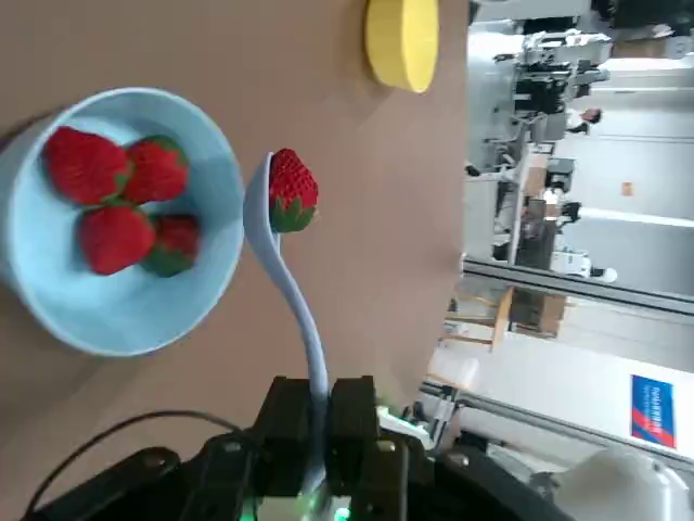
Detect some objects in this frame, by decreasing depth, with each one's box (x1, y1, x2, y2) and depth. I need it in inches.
- blue and red sign: [632, 376, 676, 448]; 131.5 in
- wooden chair: [440, 289, 513, 352]; 114.6 in
- yellow cup: [365, 0, 439, 93]; 15.7 in
- red strawberry: [143, 215, 200, 277]; 8.7 in
- light blue bowl: [0, 88, 243, 357]; 8.5 in
- red strawberry: [124, 136, 189, 204]; 8.0 in
- red strawberry: [79, 205, 155, 275]; 7.5 in
- red strawberry: [43, 126, 130, 205]; 7.0 in

